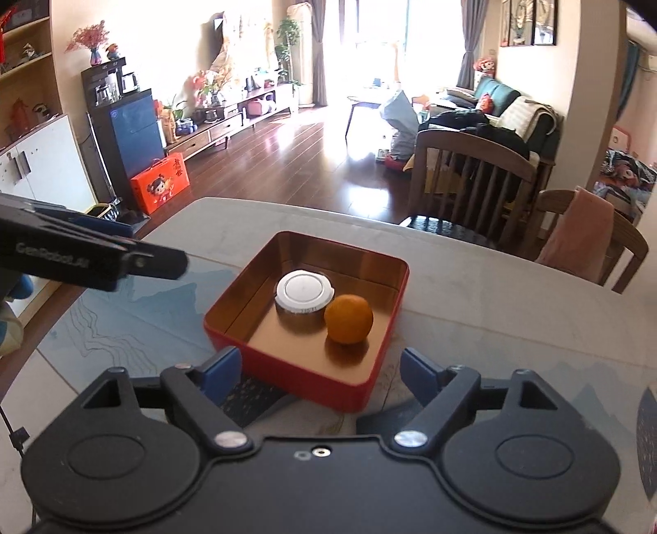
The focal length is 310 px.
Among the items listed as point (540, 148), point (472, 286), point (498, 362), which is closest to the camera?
point (498, 362)

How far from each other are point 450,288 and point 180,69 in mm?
3174

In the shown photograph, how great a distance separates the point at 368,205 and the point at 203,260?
5.676ft

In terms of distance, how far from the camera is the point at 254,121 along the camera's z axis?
124.82 inches

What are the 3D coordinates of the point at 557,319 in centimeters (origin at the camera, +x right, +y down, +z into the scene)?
(35.5, 5.8, 36.2)

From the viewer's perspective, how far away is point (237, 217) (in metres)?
0.553

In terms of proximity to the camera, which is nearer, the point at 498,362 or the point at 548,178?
the point at 498,362

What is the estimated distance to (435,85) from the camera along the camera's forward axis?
362.0 cm

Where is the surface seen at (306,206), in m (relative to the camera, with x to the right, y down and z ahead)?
(-0.112, -0.502, 2.035)

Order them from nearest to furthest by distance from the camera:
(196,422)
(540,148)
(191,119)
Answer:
(196,422), (540,148), (191,119)

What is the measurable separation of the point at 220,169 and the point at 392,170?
1.538 m

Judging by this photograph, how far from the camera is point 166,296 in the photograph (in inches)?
16.16

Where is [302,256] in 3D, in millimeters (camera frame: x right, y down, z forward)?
(-30, -34, 428)

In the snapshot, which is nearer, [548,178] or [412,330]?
[412,330]

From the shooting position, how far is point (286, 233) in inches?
16.09

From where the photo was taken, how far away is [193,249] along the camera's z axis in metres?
0.489

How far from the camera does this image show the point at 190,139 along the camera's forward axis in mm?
2318

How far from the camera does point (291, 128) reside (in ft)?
11.221

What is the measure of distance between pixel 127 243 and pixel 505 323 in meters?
0.426

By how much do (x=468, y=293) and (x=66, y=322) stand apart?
0.632 metres

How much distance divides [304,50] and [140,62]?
2.660 meters

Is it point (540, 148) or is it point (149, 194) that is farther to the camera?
point (149, 194)

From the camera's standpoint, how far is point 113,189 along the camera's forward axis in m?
1.715
